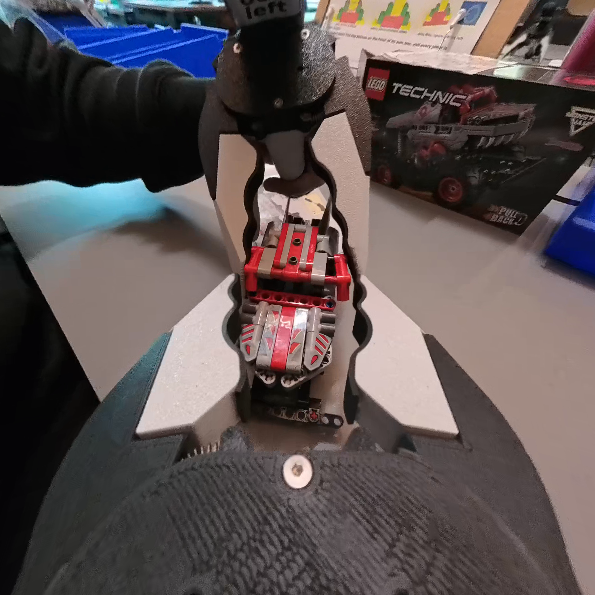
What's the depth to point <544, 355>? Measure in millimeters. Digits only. 213
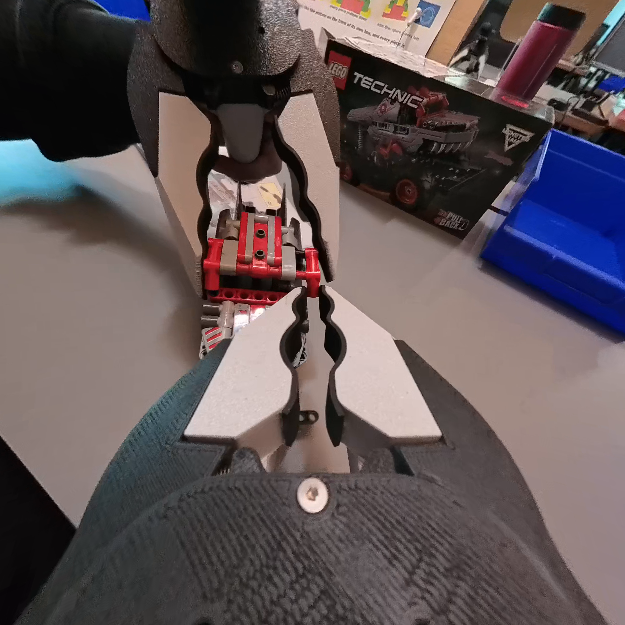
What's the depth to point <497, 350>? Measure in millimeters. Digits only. 256
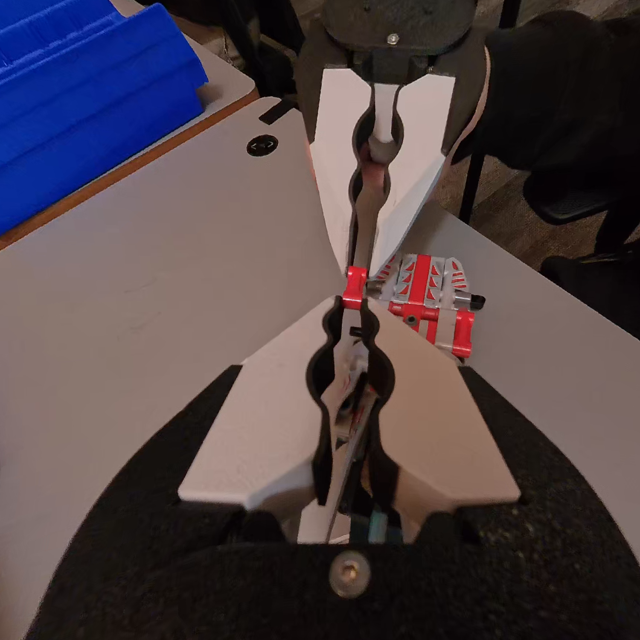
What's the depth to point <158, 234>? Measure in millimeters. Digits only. 356
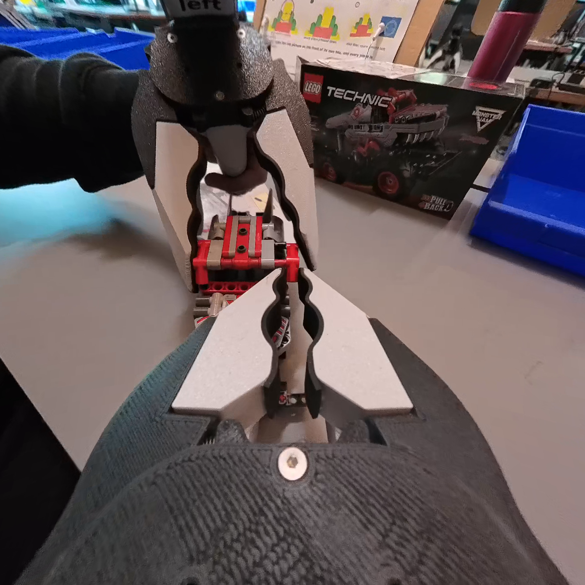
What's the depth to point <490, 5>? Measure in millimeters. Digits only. 1055
